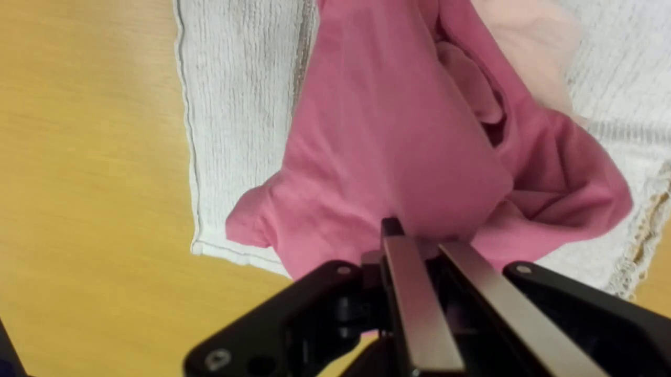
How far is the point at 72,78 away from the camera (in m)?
0.383

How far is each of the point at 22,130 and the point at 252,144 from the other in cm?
27.8

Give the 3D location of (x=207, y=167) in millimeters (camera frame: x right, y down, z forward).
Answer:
(-131, -23, 387)

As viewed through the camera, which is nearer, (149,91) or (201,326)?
(149,91)

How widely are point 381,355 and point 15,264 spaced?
2.127 feet

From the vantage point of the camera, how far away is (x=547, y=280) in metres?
0.115

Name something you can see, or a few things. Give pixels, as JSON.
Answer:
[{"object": "dark pink shirt", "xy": [378, 125]}]

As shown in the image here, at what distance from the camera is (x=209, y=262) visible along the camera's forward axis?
0.445 metres

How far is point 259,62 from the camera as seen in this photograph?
323 mm

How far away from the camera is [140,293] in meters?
0.501

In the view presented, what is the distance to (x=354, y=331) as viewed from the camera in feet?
0.397

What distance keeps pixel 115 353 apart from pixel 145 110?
40.9 centimetres

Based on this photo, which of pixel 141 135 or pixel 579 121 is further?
pixel 141 135

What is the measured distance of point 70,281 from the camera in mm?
527

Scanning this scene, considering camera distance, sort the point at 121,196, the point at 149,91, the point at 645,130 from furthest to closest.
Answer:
the point at 121,196 → the point at 149,91 → the point at 645,130

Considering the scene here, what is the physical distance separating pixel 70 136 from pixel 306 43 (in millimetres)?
291

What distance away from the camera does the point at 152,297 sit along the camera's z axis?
49.9 centimetres

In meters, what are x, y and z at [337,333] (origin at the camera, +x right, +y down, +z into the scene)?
(0.000, 0.045, 0.121)
